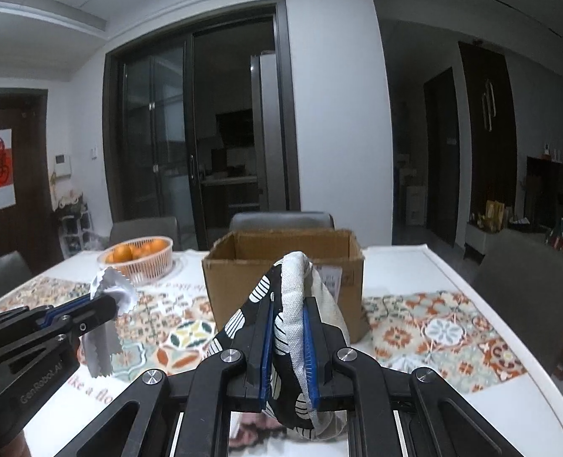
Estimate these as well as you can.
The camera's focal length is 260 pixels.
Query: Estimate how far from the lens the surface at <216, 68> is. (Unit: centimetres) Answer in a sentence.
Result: The distance between the lens and the surface at <216, 68> is 216.5 cm.
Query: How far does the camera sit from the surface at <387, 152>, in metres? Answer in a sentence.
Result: In camera coordinates, the surface at <387, 152> has a depth of 1.445 m.
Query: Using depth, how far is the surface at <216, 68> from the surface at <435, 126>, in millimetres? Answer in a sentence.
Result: The estimated distance from the surface at <435, 126> to the surface at <216, 68> is 2752 mm.
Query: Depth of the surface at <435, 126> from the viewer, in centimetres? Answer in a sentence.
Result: The estimated depth of the surface at <435, 126> from the camera is 278.6 cm.
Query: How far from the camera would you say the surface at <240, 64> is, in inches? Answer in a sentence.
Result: Measured from the camera, the surface at <240, 64> is 84.5 in away.
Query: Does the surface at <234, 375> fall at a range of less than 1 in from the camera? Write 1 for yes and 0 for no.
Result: 0
